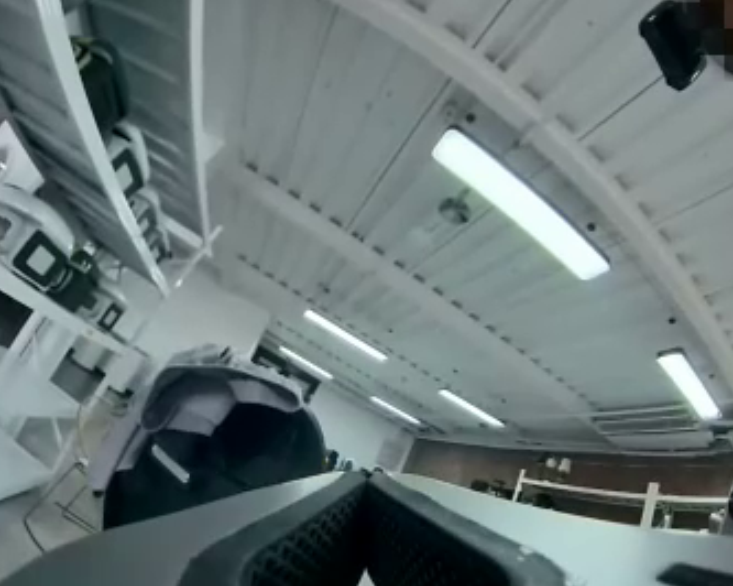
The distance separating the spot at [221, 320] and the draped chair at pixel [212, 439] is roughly 202.4 in.
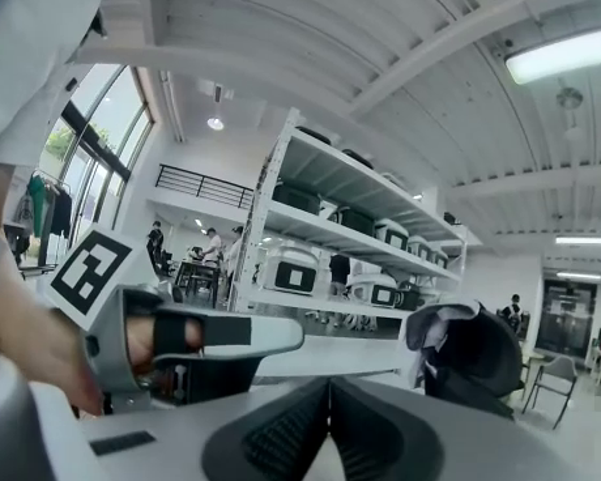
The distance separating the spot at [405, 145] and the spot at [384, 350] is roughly 90.0 in.
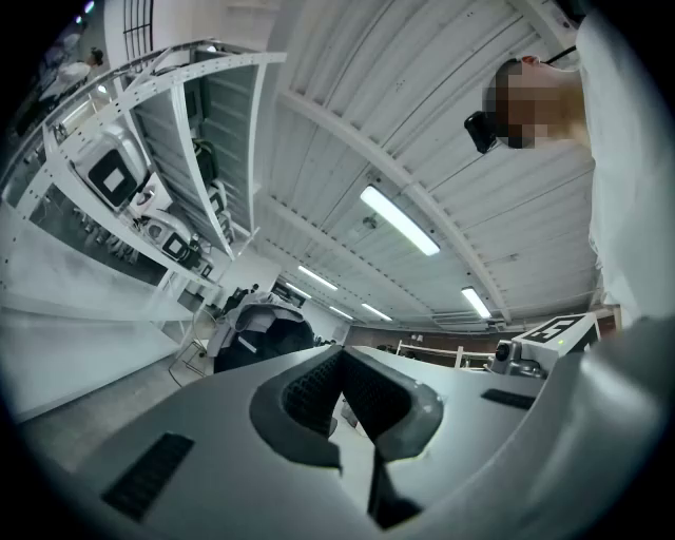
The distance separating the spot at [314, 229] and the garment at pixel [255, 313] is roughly 107.7 in.
